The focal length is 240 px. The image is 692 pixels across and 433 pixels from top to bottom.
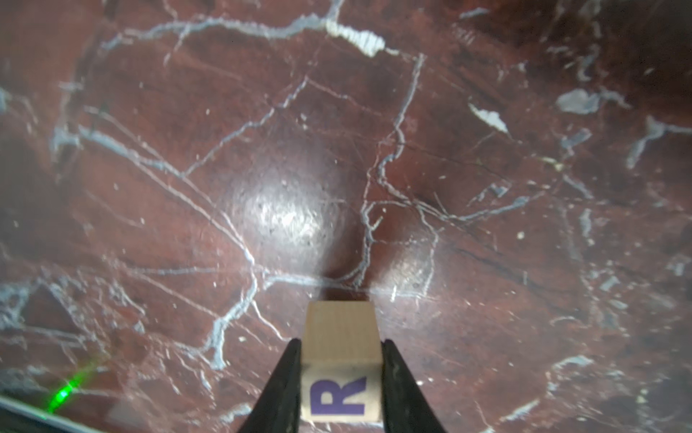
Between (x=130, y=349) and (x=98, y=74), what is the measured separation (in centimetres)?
15.2

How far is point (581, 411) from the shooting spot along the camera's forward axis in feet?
0.430

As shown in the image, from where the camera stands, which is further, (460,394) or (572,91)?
(460,394)

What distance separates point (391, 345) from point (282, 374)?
0.038 meters

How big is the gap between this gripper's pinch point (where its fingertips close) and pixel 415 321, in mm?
46

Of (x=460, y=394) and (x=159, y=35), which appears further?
(x=460, y=394)

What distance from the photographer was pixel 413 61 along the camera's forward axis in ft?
0.273

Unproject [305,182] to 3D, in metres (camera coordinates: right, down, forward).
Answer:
(-0.015, -0.012, 0.103)

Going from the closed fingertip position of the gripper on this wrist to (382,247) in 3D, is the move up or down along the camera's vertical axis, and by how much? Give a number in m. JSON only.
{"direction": "up", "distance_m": 0.036}

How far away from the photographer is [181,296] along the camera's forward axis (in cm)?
13.5

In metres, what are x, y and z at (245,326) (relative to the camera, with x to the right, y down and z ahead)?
(-0.054, 0.060, 0.138)

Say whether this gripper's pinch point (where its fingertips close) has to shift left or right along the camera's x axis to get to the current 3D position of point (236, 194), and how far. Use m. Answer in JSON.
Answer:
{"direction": "left", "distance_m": 0.047}

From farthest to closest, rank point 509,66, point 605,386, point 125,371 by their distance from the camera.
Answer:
point 125,371 > point 605,386 > point 509,66

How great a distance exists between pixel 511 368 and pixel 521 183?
0.308 feet

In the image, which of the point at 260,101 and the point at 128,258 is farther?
the point at 128,258

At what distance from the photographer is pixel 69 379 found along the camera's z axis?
0.584 ft

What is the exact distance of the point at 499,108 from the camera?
8.5 cm

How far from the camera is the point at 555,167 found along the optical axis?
0.090 m

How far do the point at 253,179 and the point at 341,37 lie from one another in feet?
0.200

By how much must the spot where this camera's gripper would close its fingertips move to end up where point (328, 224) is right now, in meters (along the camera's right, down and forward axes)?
(-0.006, -0.046, 0.014)

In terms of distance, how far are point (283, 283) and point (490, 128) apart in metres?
0.109

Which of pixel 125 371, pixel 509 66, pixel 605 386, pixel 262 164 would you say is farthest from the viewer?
pixel 125 371

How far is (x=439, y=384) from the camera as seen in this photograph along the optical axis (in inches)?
5.36

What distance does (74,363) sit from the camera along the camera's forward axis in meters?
0.170

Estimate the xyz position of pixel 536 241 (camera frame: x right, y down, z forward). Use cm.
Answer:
(8.1, 1.1, 10.1)

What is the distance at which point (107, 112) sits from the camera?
0.103 metres

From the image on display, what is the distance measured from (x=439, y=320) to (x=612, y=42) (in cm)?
11.5
